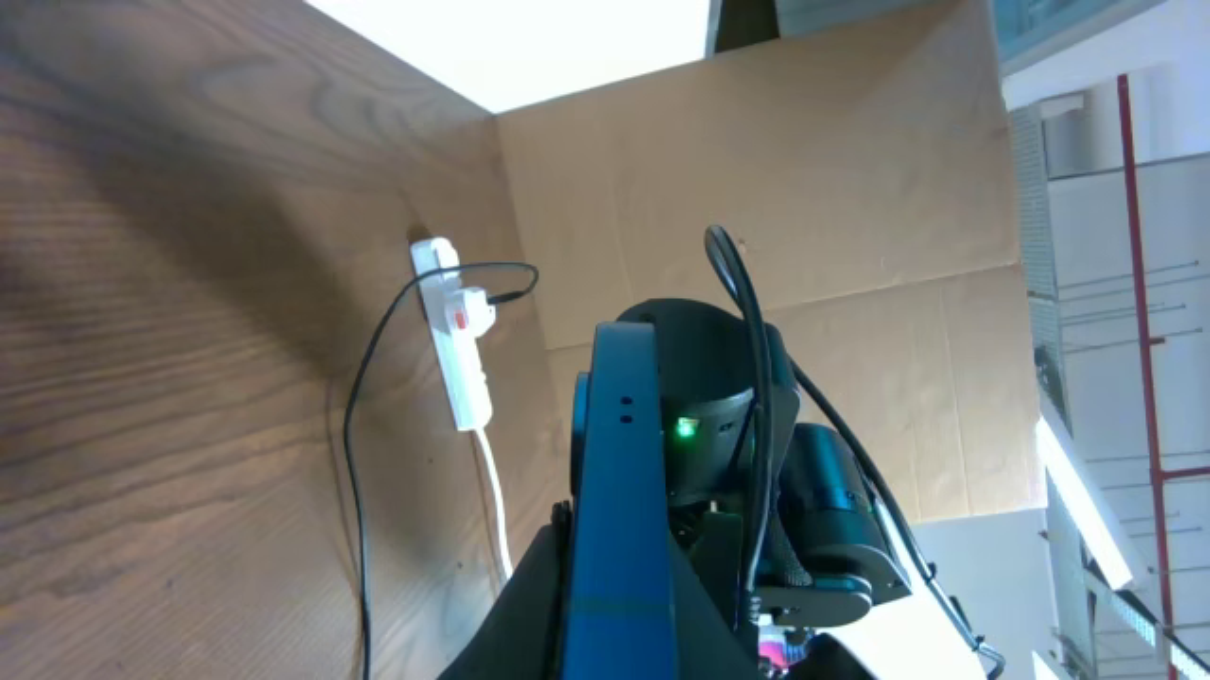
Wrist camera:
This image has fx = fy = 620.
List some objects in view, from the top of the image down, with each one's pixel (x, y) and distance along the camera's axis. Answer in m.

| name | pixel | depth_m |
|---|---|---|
| cardboard panel | [870, 155] | 0.931 |
| white power plug | [469, 310] | 0.628 |
| white power strip | [458, 316] | 0.626 |
| cardboard panel | [934, 380] | 0.980 |
| fluorescent ceiling light | [1114, 552] | 2.423 |

